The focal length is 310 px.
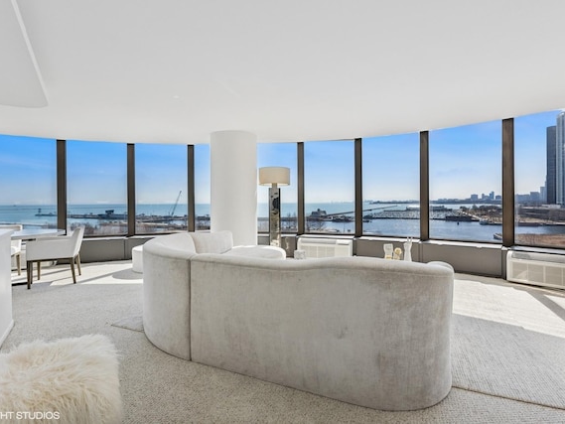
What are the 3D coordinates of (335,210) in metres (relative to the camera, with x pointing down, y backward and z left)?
(-0.04, -6.82, -1.16)

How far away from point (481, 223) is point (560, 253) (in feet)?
4.02

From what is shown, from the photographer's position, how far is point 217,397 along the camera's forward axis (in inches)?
73.9

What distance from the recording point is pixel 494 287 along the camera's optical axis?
13.6 ft

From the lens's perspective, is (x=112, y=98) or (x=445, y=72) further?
(x=112, y=98)

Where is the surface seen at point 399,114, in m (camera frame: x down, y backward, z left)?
(-1.44, -4.56, -1.74)

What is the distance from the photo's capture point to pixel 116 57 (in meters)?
2.93

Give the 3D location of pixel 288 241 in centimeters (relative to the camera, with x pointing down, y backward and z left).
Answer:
(64, -670, -14)

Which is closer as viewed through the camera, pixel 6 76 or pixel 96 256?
pixel 6 76

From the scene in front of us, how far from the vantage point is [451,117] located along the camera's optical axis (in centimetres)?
465

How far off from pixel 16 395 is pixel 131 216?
20.7ft

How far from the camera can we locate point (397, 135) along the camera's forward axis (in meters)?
6.23

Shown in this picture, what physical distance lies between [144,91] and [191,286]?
265 cm

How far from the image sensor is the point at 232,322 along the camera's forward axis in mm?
2077

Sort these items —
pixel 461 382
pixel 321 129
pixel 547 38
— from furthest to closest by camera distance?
pixel 321 129
pixel 547 38
pixel 461 382

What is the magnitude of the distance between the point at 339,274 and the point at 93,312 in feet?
9.76

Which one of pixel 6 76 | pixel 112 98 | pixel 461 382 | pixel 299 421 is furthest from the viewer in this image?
pixel 112 98

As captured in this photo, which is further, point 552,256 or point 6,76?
point 552,256

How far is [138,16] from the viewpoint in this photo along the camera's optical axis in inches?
90.4

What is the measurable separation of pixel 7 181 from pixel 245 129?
486 cm

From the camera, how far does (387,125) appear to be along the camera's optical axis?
5.21 meters

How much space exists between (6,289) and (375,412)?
131 inches

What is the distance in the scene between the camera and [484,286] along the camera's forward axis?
13.8ft
